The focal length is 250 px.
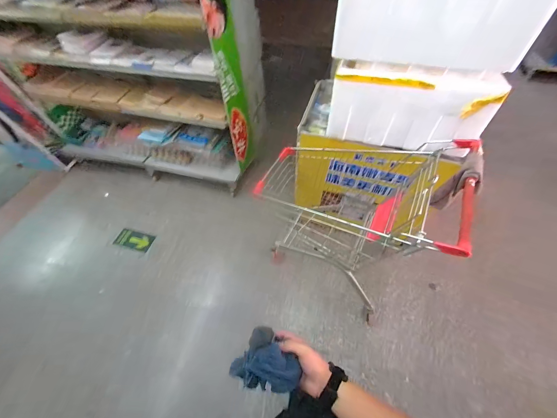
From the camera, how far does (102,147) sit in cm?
218.4

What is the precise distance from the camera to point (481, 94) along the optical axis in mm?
848

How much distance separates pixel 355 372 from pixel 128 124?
2317 mm

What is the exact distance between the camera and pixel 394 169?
45.36 inches

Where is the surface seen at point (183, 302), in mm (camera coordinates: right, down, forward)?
(-624, 608, 1612)

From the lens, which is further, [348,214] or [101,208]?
[101,208]

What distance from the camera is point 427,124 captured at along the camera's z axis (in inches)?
38.37

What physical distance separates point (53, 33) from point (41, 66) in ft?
1.361

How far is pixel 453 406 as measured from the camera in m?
1.198

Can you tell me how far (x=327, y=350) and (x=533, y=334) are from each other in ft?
3.420

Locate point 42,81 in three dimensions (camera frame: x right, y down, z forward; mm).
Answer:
(-1839, -993, 1921)

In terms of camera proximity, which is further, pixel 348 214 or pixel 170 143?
pixel 170 143

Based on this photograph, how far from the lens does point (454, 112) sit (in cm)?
91.4

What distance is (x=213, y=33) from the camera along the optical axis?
118.5cm

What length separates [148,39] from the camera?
1.298 metres

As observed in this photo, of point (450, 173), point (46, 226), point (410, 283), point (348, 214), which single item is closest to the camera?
point (450, 173)

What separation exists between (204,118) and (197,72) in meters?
0.251

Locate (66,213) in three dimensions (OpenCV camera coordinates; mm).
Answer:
(-1834, 40, 2128)

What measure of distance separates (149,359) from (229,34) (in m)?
1.868

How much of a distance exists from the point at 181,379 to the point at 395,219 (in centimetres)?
144.1

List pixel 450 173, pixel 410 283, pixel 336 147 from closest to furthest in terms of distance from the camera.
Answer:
pixel 450 173
pixel 336 147
pixel 410 283

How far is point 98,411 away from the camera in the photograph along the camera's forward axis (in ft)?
4.070

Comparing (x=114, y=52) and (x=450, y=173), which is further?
(x=114, y=52)
